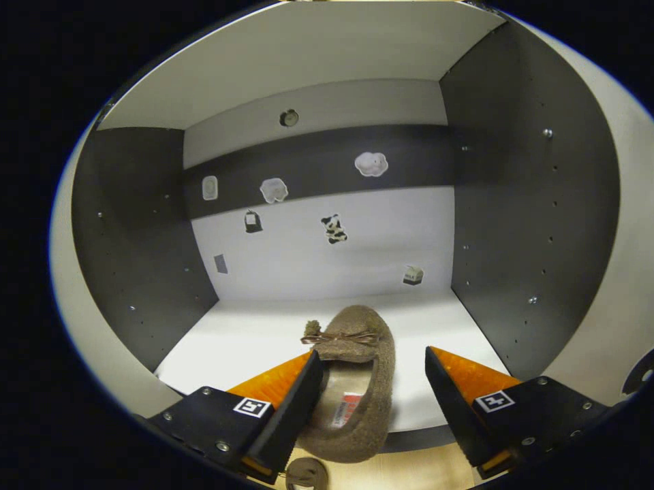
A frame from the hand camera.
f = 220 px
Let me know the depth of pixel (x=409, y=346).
23.3 cm from the camera.
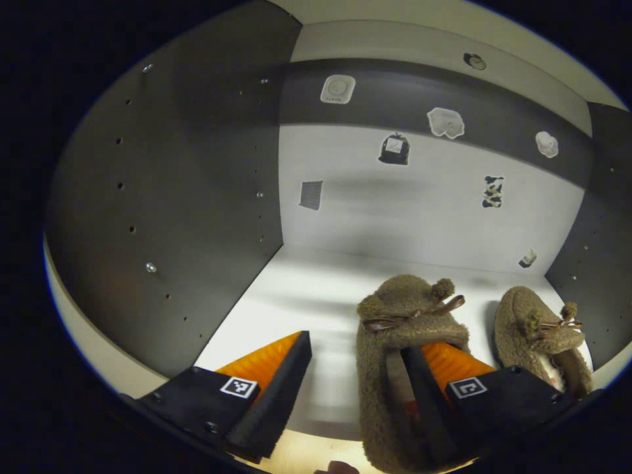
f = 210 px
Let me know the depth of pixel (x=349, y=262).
32.0 cm from the camera.
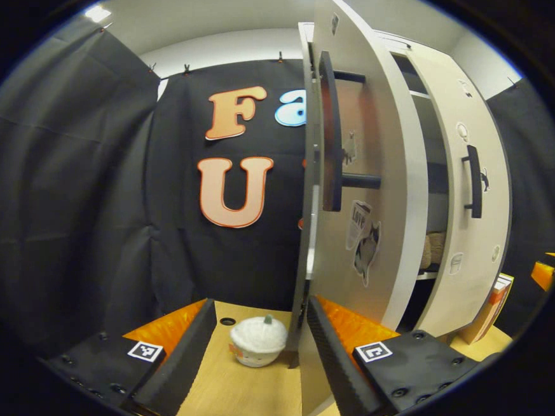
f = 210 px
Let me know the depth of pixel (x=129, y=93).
66.5 cm from the camera.
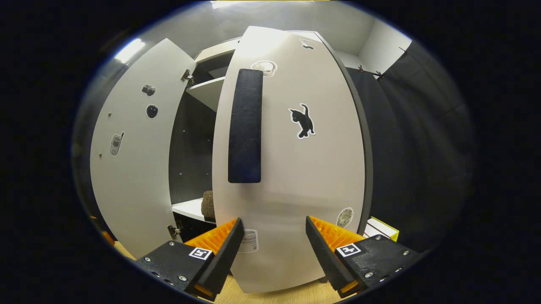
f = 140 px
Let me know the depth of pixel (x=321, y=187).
16.6 cm from the camera.
